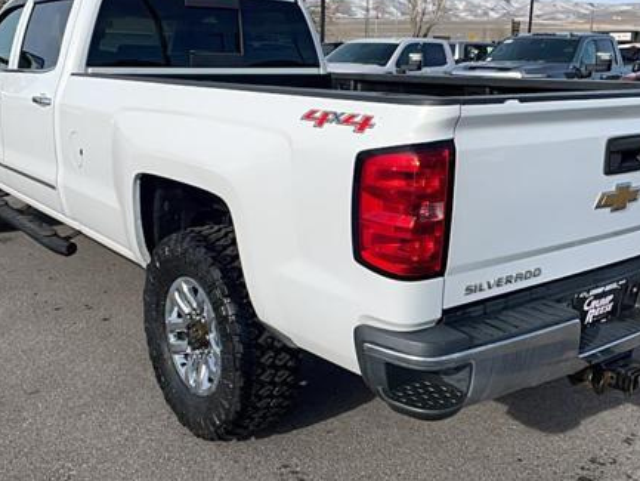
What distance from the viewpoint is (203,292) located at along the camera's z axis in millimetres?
3137

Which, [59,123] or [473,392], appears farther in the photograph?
[59,123]

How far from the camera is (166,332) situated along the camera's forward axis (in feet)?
11.4

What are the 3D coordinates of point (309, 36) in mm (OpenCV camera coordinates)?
(-74, -1446, 5396)

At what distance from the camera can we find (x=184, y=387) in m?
3.36

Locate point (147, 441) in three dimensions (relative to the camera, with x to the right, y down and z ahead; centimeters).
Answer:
(-75, 87, 328)

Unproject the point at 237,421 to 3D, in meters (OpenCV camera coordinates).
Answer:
(-0.33, 0.73, 3.05)

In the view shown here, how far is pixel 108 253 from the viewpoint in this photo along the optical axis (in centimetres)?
617

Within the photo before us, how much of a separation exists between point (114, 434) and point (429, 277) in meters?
1.76

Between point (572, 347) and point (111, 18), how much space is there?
3.23 meters

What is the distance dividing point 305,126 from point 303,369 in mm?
1851

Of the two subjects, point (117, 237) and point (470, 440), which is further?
point (117, 237)

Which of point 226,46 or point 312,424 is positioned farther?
point 226,46

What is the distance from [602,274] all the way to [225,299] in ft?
4.80

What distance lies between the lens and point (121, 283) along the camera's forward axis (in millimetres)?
5424

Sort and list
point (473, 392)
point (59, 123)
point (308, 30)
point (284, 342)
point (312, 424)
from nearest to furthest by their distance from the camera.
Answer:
point (473, 392)
point (284, 342)
point (312, 424)
point (59, 123)
point (308, 30)

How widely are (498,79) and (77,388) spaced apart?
9.51 feet

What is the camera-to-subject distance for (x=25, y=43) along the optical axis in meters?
5.04

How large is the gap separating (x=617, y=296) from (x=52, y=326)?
3236 mm

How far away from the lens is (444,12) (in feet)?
104

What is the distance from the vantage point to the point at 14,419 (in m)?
3.45

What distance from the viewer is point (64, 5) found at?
4.62m

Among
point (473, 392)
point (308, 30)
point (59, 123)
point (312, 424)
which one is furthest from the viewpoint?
point (308, 30)
